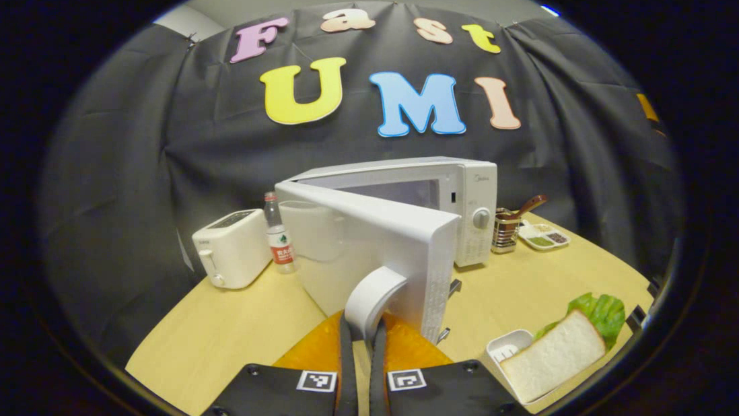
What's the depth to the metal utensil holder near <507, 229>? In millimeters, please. 485 millimeters
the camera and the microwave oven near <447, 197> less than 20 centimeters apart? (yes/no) no
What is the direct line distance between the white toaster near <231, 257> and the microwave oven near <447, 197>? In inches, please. 20.1 inches
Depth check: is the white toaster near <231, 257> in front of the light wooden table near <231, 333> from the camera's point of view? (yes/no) no
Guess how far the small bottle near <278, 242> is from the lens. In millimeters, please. 507 millimeters
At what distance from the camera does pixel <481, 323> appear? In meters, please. 0.287 meters
